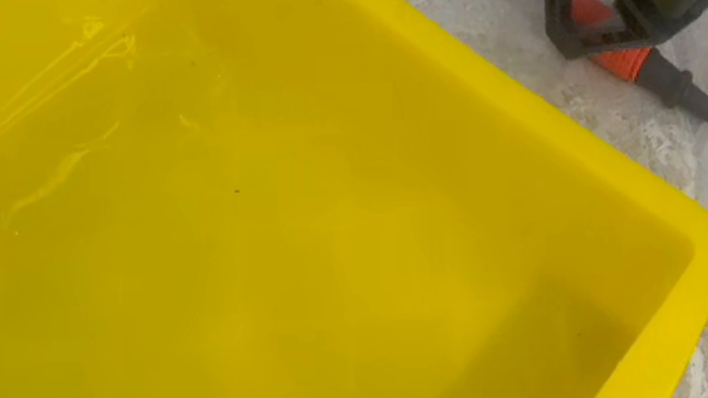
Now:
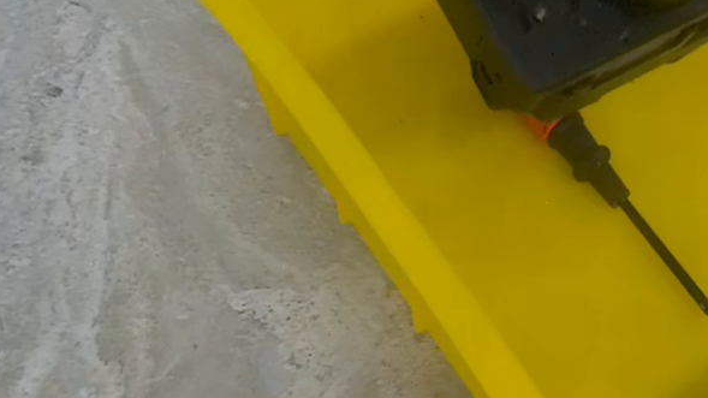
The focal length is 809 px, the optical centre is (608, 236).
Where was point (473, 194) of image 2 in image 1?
[56, 380]
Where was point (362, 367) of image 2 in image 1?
out of view
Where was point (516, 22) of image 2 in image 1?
moved
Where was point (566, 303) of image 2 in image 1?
out of view
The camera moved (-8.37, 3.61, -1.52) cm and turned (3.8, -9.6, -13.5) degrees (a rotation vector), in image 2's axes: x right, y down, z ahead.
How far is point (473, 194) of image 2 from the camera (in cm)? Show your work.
Match in image 1: (56, 380)
Lens distortion: small, but non-square pixels can throw off triangulation
Depth ~ 28.4 cm
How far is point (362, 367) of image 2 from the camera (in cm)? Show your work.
Match in image 1: out of view, so can't triangulate
Depth ~ 25.6 cm
